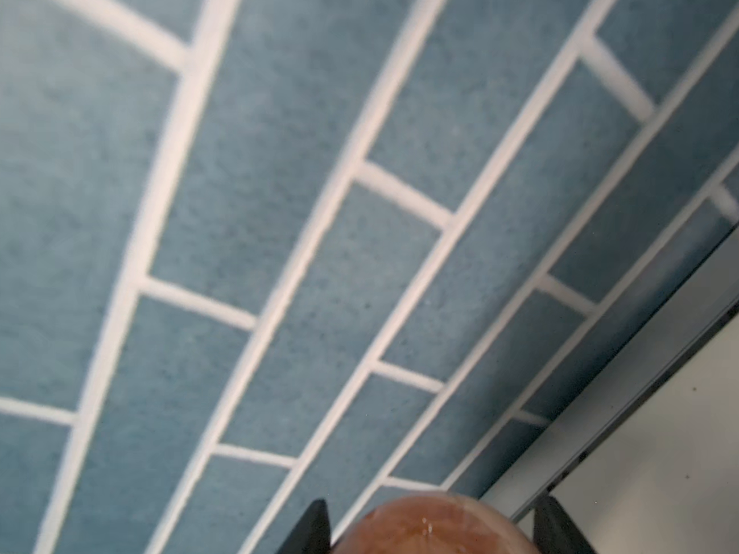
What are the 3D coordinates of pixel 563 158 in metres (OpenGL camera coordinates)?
(0.065, 0.037, -0.123)

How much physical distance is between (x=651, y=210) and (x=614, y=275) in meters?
0.027

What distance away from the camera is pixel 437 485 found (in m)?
0.204

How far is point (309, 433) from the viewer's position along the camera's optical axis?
17.5 centimetres

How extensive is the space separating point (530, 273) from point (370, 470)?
0.400 feet

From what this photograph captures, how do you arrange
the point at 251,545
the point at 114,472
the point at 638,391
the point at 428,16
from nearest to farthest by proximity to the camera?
the point at 428,16, the point at 638,391, the point at 114,472, the point at 251,545

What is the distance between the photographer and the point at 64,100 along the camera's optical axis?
11.0 cm

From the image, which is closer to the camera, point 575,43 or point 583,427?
point 575,43

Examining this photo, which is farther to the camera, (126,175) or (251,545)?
(251,545)

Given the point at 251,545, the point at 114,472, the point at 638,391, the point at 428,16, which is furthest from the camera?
the point at 251,545

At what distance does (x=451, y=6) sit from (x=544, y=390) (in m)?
0.154

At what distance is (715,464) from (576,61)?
125 millimetres

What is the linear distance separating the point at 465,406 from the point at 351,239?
0.319 feet

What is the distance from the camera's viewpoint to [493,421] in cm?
18.4

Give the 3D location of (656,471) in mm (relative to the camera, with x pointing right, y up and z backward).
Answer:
(101, -64, -119)

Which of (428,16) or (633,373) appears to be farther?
(633,373)

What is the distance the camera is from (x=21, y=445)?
16.2cm

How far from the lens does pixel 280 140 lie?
11.6 centimetres

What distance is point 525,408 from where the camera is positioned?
18.1 cm

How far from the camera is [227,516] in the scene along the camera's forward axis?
0.197m

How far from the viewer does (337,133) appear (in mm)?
116

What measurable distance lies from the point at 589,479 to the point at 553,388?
0.044 meters

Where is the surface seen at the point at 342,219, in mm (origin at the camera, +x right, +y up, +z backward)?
(-7, 17, -128)
